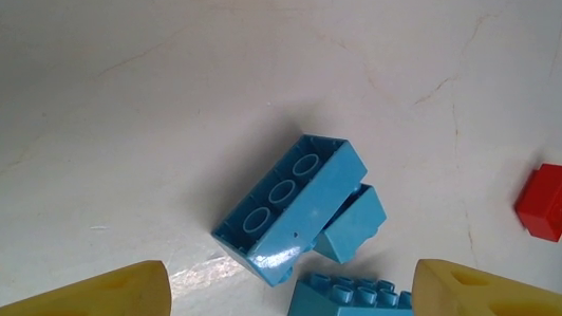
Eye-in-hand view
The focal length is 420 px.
> Tell me the actual length of the blue brick near column 359, row 218. (Unit: mm) Digits only.
34
> Tell me the distance between the camera and the blue lego near column 348, row 313. (Unit: mm) Digits only.
179
